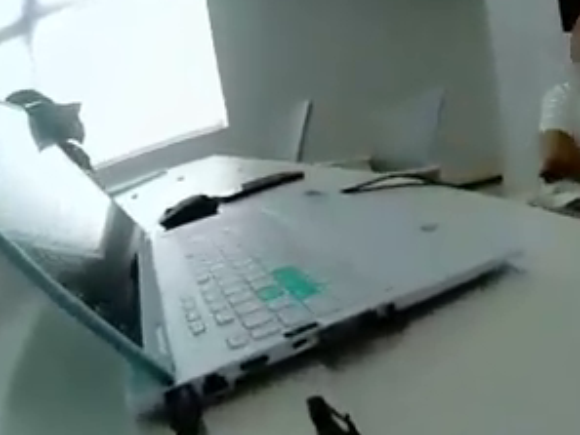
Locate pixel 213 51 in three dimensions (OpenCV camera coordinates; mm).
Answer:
(-524, -1093, 2534)

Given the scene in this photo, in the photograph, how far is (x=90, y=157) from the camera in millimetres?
2434

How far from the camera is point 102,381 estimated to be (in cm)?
24.6

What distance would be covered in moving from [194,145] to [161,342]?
2.532 metres

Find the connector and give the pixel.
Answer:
(331, 428)

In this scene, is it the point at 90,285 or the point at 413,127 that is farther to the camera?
the point at 413,127

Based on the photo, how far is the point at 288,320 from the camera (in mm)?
221

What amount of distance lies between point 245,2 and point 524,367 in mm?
2839

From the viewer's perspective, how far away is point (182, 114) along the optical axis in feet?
8.420

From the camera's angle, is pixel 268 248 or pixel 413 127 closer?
pixel 268 248

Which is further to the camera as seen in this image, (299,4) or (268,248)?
(299,4)

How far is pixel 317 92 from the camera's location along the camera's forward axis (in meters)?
2.761

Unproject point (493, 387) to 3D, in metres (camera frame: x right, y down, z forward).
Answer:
(0.091, 0.075, 0.158)

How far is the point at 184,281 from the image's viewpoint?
321 millimetres

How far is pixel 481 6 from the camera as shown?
114.68 inches

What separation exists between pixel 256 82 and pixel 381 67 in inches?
35.30

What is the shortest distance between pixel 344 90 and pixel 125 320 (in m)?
2.807

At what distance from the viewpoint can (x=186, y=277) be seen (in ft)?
1.074
